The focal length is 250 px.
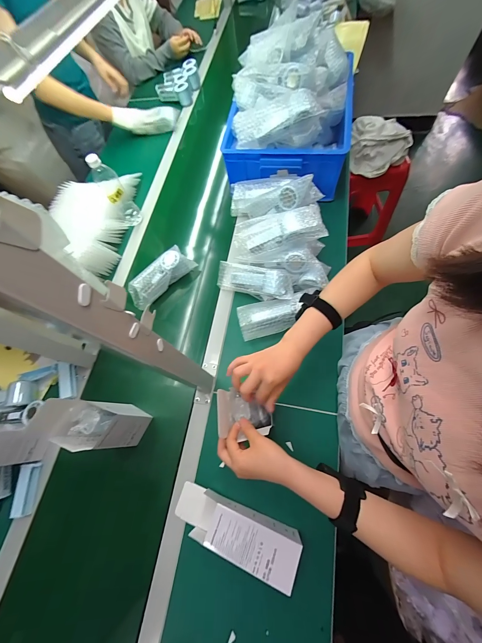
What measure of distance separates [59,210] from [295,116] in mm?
738

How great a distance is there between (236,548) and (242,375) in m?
0.315

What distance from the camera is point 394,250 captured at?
364 millimetres

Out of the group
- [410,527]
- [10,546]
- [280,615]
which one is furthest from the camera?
[10,546]

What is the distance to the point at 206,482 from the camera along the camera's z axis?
53.9 centimetres

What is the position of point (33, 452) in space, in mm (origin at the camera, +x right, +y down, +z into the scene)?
(-478, 300, 575)

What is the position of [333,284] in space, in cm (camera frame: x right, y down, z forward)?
(16.0, -6.4, 43.4)

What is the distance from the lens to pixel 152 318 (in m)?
0.307

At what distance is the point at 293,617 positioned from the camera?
45.2 cm

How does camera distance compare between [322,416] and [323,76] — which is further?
[323,76]

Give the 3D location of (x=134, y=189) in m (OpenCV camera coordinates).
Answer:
(-0.374, -0.464, 0.882)

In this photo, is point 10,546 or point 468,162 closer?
point 10,546

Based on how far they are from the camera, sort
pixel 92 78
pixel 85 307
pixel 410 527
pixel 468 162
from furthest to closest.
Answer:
pixel 468 162 > pixel 92 78 > pixel 410 527 > pixel 85 307

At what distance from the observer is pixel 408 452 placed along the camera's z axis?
261 mm

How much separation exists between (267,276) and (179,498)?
53.4 cm

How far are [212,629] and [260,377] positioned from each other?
1.599ft

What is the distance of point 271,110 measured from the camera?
615 millimetres

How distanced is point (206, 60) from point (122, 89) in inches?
20.07

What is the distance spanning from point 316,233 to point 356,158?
69.6cm

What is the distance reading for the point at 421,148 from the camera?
1809 millimetres

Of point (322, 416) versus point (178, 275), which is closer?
point (322, 416)

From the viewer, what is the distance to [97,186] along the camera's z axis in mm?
737

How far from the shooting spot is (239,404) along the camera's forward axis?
425 millimetres
